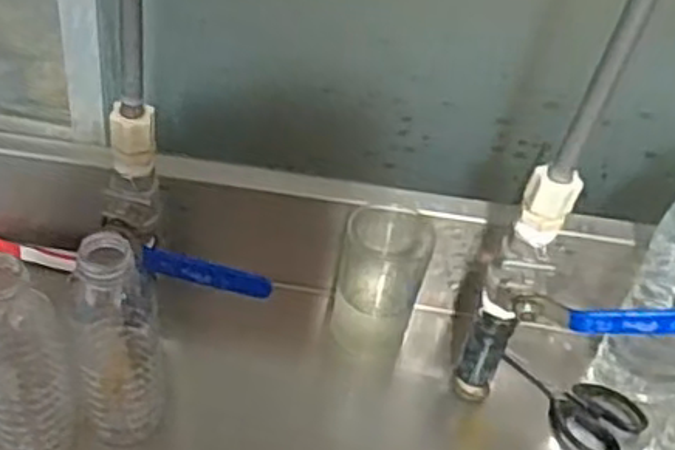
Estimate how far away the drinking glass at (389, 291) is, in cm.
63.1
